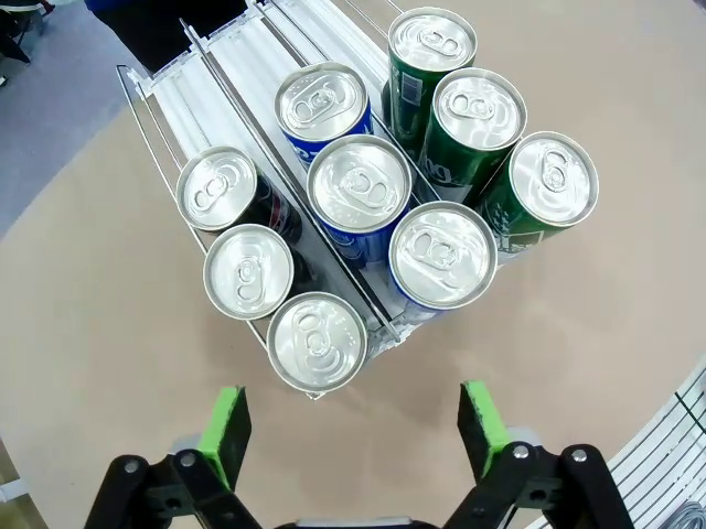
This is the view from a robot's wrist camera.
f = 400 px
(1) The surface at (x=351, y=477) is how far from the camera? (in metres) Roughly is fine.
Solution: The range from the camera to the surface at (x=351, y=477) is 0.31 m.
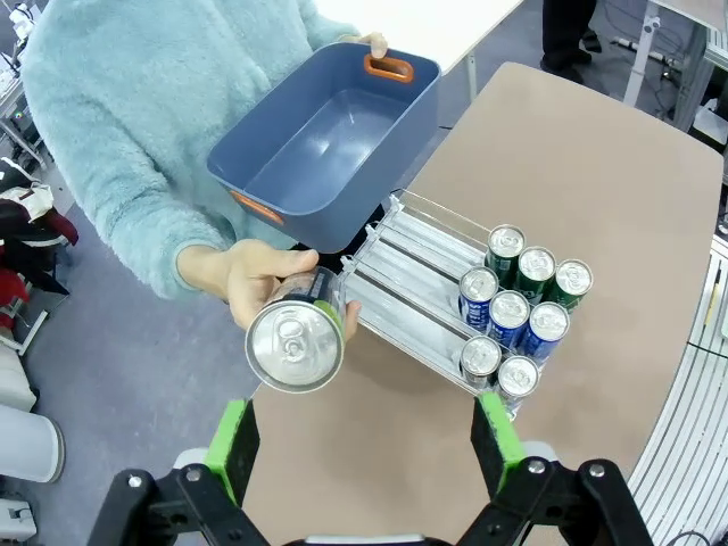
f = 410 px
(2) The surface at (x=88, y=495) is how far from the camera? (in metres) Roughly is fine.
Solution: The range from the camera to the surface at (x=88, y=495) is 1.52 m.
